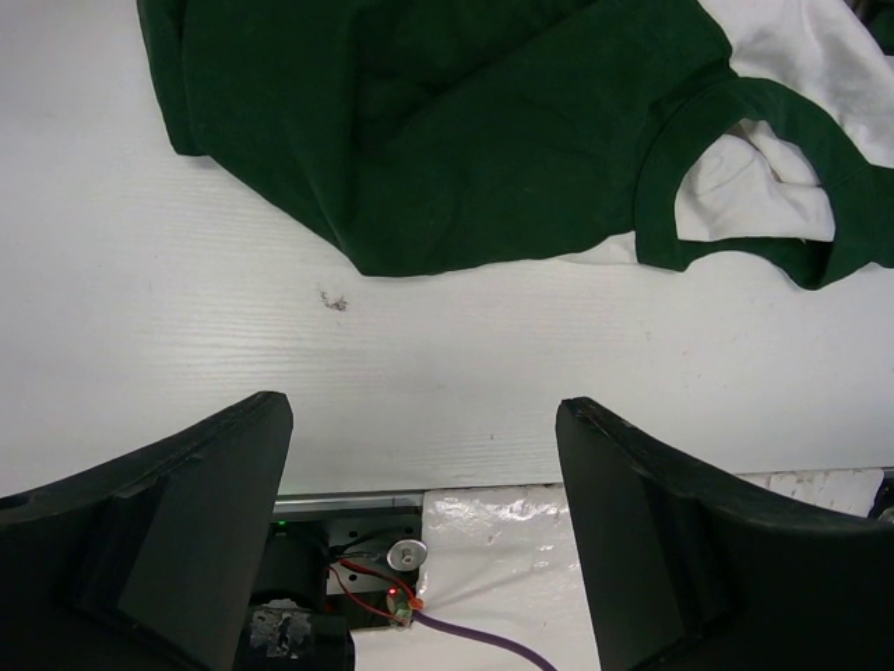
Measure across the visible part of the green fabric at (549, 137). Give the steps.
Real size ≈ 37.8 cm
Endpoints: (168, 127), (853, 146)
Size in the image = √((853 − 168)² + (146 − 127)²) = 685 px
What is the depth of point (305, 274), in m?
0.33
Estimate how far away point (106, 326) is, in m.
0.32
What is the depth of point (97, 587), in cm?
6.9
